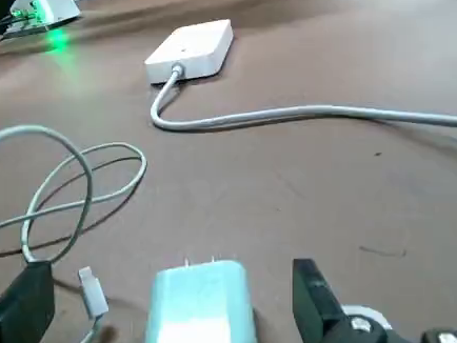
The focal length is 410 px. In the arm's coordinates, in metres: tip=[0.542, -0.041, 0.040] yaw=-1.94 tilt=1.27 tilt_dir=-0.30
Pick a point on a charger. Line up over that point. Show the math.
Charger: pixel (200, 328)
Spot straight below the gripper: (186, 297)
Gap right in the image ≈ 0.005 m
Gap up in the image ≈ -0.014 m
Image right, in the arm's axes = (cos(yaw), sin(yaw)) = (cos(-1.94), sin(-1.94)) = (-0.361, -0.933)
Image up, in the arm's axes = (-sin(yaw), cos(yaw)) = (0.933, -0.361)
Move = gap right × image right + gap up × image up = 0.005 × (-0.361, -0.933) + (-0.014) × (0.933, -0.361) = (-0.015, 0.000) m
Target = tip + move = (0.542, -0.041) + (-0.015, 0.000) = (0.527, -0.041) m
Distance to move = √((-0.015)² + 0.000²) = 0.015 m
Lined up before moving (within 0.02 m)? 0.015 < 0.02, so yes
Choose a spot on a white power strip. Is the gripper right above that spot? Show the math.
White power strip: pixel (198, 47)
Spot straight below the gripper: (186, 297)
Gap right in the image ≈ 0.007 m
Gap up in the image ≈ 0.362 m
Image right, in the arm's axes = (cos(yaw), sin(yaw)) = (cos(-1.94), sin(-1.94)) = (-0.361, -0.933)
Image up, in the arm's axes = (-sin(yaw), cos(yaw)) = (0.933, -0.361)
Move = gap right × image right + gap up × image up = 0.007 × (-0.361, -0.933) + 0.362 × (0.933, -0.361) = (0.335, -0.137) m
Target = tip + move = (0.542, -0.041) + (0.335, -0.137) = (0.877, -0.178) m
Distance to move = √(0.335² + (-0.137)²) = 0.362 m
Lined up (within 0.02 m)? 0.362 ≥ 0.02, so no
